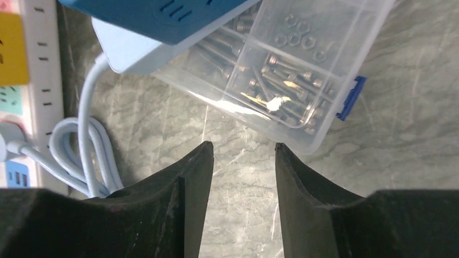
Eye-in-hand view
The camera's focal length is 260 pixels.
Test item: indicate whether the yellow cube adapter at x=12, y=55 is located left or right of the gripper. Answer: left
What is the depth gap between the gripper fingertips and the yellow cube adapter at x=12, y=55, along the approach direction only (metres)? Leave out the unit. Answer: 0.091
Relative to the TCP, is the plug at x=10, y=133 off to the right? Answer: Nope
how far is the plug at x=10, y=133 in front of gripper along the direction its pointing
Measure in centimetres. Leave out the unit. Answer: 5.0
